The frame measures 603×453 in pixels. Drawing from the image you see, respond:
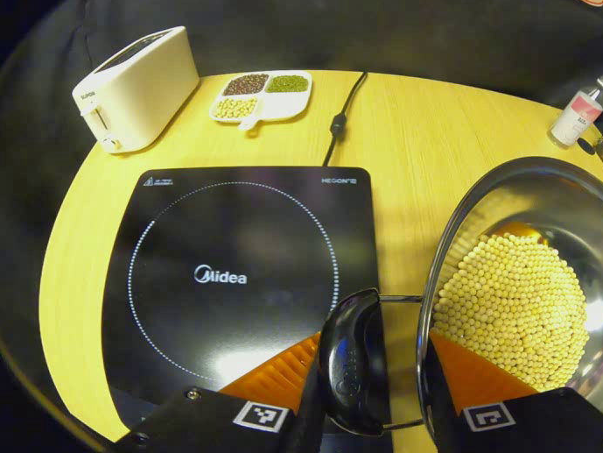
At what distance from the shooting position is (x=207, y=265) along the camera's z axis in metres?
0.236

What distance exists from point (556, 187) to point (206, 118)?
1.517 feet

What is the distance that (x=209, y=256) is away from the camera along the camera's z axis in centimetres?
24.0

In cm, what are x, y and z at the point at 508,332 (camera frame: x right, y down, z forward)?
(13.9, 8.9, 14.5)

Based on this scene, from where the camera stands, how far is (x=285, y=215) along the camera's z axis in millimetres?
254

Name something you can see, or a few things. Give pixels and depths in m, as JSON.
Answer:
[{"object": "worktop", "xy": [430, 136], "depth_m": 0.359}]

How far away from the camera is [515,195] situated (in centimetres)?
14.9

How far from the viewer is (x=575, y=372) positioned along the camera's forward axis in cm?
11.8

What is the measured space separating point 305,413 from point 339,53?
0.551 meters

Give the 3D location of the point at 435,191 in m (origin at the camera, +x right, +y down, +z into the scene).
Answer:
(0.162, -0.049, 0.311)

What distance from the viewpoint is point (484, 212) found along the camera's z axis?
0.506 feet

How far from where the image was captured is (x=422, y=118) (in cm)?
37.8

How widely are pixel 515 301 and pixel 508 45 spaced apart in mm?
512

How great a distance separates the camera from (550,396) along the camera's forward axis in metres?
0.046

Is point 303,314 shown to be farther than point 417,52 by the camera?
No

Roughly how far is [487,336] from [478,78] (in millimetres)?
543

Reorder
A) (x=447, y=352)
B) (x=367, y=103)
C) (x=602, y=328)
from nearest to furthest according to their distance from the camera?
1. (x=447, y=352)
2. (x=602, y=328)
3. (x=367, y=103)

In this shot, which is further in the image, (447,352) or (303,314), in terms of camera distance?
(303,314)
